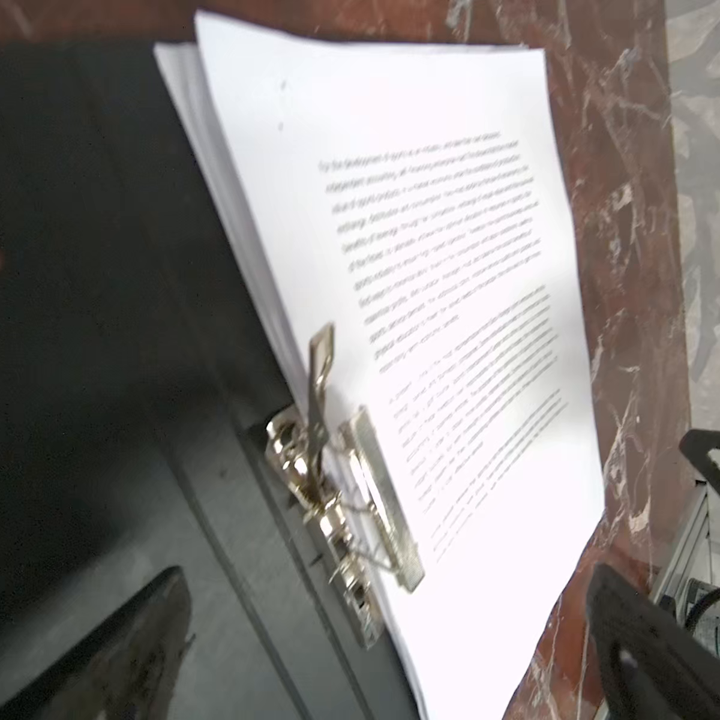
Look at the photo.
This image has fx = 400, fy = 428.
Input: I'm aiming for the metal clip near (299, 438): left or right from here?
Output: Left.
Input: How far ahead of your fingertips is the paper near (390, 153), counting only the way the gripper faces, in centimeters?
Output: 11.9cm.
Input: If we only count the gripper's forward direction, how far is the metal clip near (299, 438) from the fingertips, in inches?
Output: 2.2in.
